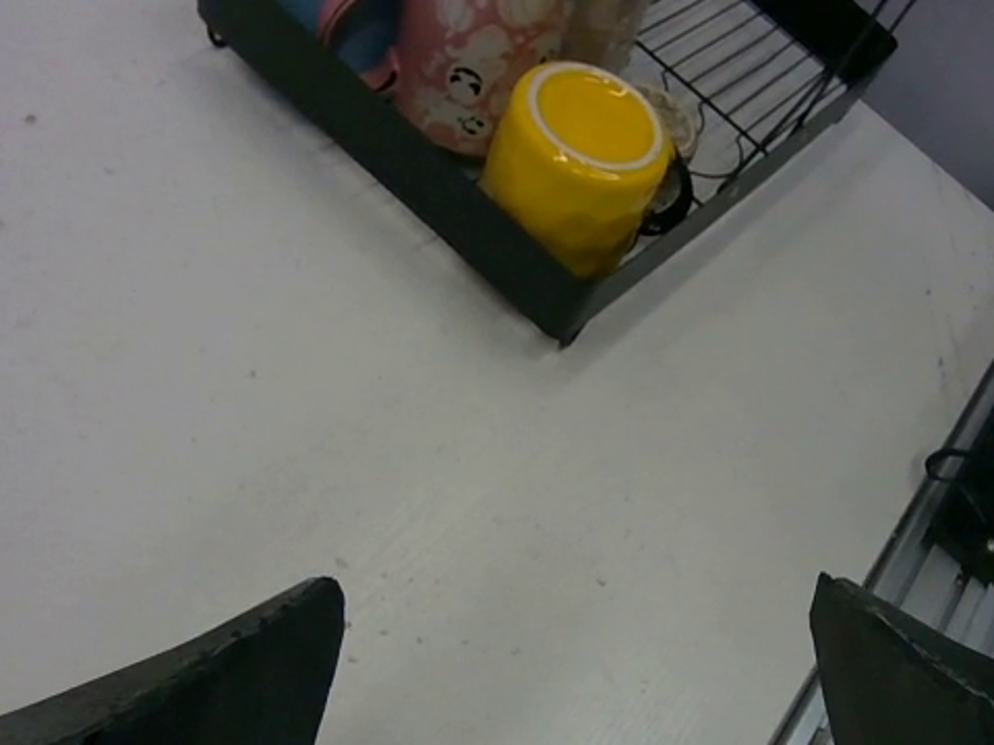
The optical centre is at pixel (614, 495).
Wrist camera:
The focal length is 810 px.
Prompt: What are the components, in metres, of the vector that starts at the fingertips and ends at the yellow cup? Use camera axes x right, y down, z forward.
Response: (-0.007, -0.180, 0.224)

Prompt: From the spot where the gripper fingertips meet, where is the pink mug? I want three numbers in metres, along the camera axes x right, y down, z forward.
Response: (-0.066, -0.248, 0.254)

